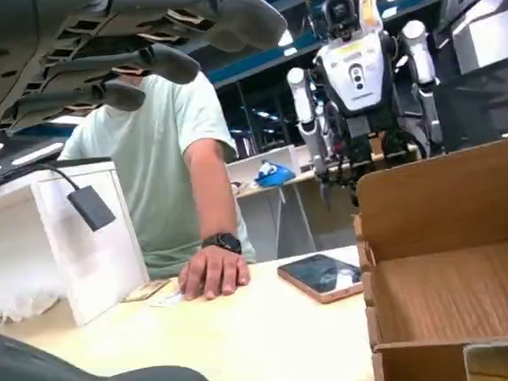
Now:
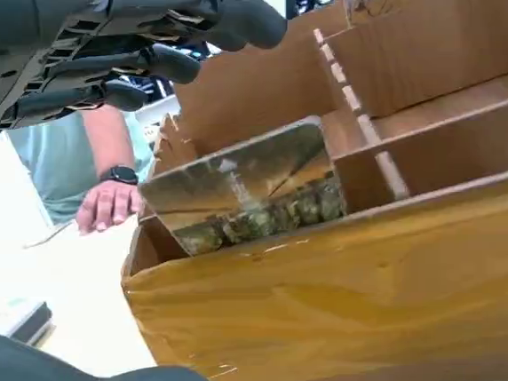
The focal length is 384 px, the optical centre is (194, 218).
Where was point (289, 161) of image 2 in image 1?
out of view
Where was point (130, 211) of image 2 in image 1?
[238, 283]
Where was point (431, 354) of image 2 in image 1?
out of view
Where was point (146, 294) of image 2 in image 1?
out of view
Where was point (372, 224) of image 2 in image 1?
out of view
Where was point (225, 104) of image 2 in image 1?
[413, 212]
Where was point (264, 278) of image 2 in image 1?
out of view
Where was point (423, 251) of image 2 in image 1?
out of view
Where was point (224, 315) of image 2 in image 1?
out of view
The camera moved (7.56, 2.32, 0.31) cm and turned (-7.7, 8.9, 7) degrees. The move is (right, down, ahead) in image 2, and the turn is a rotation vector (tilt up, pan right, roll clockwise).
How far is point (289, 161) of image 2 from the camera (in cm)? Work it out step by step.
In image 1: out of view, so can't triangulate
Depth by eye ≈ 10.2 cm
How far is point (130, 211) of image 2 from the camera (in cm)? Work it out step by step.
In image 1: (238, 283)
Lens distortion: small
With the camera's turn undone = (238, 283) rotated by (7.7, -8.9, -7) degrees = (182, 228)
Parallax in x = 182 − 130 = 52 px
Pixels from centre = 182 − 194 = -12 px
Depth = (focal length × move right − pixels from centre × move ahead) ÷ parallax = (384 × 7.56 − (-12) × 0.31) ÷ 52 = (2903.04 − (-3.72)) ÷ 52 = 2906.76 ÷ 52 = 55.9 cm
